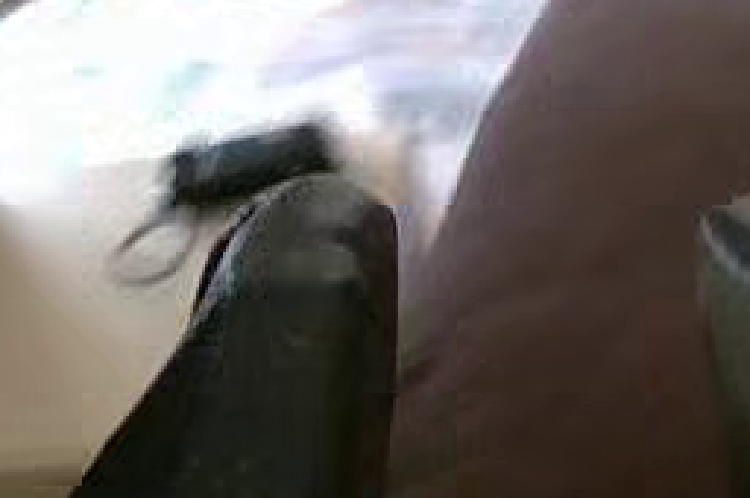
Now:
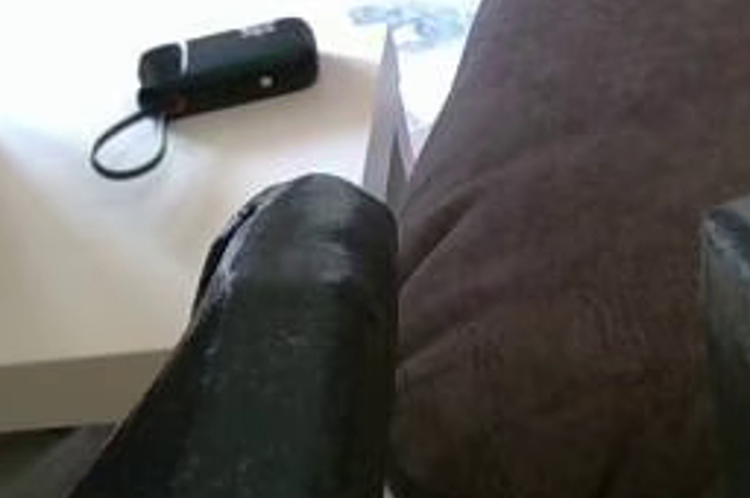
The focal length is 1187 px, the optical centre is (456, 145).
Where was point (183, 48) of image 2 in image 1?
[213, 144]
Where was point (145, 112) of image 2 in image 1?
[174, 214]
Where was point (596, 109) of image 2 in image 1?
[568, 251]
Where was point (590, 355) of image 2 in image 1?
[552, 496]
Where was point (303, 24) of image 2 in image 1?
[330, 114]
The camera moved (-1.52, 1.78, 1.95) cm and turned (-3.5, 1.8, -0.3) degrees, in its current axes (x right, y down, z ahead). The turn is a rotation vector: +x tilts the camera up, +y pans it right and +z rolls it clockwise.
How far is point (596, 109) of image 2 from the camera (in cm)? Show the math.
In image 1: (568, 251)
Lens distortion: small
Corrected for the turn = (568, 251) rotated by (3.5, -1.8, 0.3) degrees = (530, 179)
Shift in y = 179 − 109 = 70 px
Pixels from centre = 179 − 145 = 34 px
Depth = (focal length × move down − pixels from centre × move ahead) ÷ shift = (1187 × 1.78 − 34 × 1.95) ÷ 70 = (2112.86 − 66.3) ÷ 70 = 2046.56 ÷ 70 = 29.2 cm
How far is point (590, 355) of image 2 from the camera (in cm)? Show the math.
In image 1: (552, 496)
Lens distortion: small
Corrected for the turn = (552, 496) rotated by (3.5, -1.8, 0.3) degrees = (512, 418)
Shift in x = 512 − 590 = -78 px
Pixels from centre = 512 − 456 = 56 px
Depth = (focal length × move right − pixels from centre × move ahead) ÷ shift = (1187 × (-1.52) − 56 × 1.95) ÷ (-78) = (-1804.24 − 109.2) ÷ (-78) = -1913.44 ÷ (-78) = 24.5 cm
